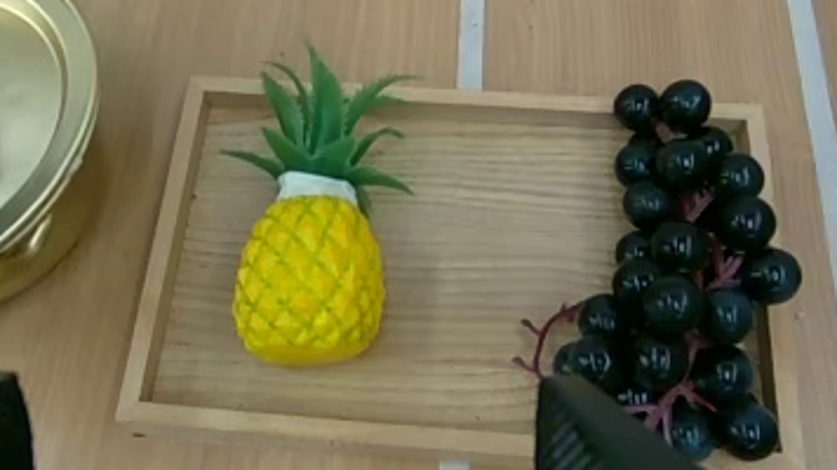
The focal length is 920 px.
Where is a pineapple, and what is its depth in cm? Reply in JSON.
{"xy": [309, 309], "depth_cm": 32.9}
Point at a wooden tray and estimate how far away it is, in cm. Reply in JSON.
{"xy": [511, 222], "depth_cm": 40.1}
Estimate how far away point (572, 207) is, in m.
0.402
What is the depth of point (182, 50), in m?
0.463
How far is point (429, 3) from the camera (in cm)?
46.8
